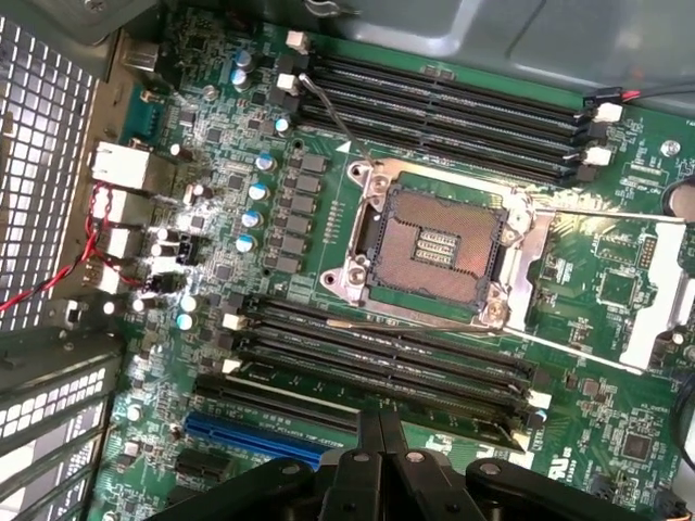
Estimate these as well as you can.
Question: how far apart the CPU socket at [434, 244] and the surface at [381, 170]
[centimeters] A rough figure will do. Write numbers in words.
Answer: Five centimetres

